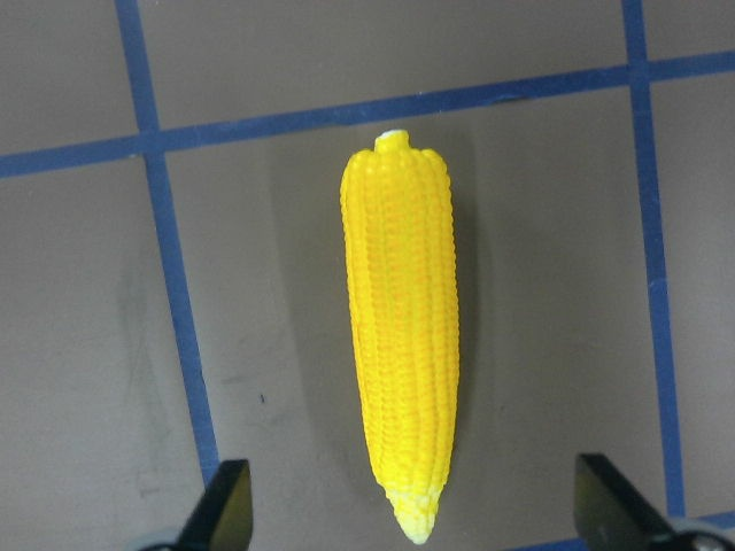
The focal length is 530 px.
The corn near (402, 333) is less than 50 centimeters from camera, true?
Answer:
Yes.
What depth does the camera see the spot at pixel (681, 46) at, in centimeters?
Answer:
Somewhere near 25.1 centimeters.
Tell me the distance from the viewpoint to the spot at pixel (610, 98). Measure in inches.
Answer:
It's roughly 10.0 inches from the lens.
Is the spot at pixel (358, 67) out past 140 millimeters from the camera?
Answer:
Yes.
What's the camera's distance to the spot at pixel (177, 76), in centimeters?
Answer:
The spot at pixel (177, 76) sits about 24.4 centimeters away.
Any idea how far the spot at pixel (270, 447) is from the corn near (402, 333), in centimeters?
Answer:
Straight line: 10.0 centimeters.
